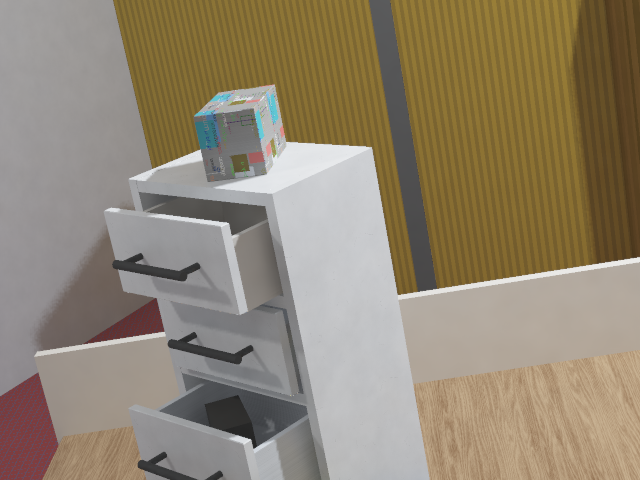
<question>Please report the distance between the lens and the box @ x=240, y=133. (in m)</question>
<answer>1.41 m</answer>
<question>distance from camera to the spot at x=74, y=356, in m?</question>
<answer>2.01 m</answer>
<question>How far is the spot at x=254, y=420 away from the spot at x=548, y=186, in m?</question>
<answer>2.68 m</answer>
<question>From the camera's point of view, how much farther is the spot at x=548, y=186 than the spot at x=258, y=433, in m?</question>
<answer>2.53 m</answer>
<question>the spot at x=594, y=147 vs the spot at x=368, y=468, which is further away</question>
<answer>the spot at x=594, y=147</answer>
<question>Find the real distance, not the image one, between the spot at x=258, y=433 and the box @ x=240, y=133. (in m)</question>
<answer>0.43 m</answer>
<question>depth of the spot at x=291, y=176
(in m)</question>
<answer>1.40 m</answer>
